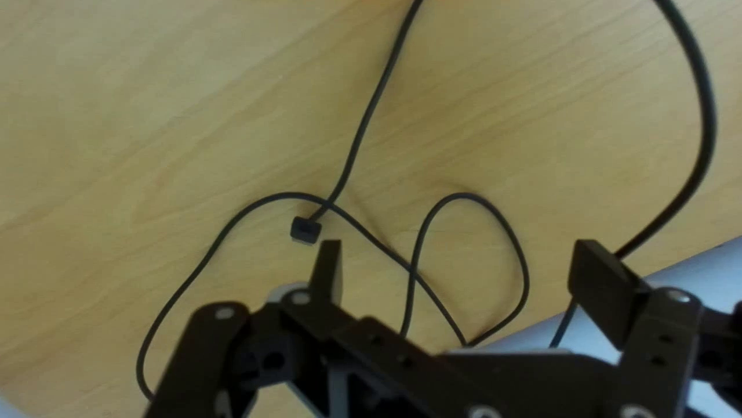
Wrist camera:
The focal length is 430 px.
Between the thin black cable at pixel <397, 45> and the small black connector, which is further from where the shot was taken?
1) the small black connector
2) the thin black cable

1)

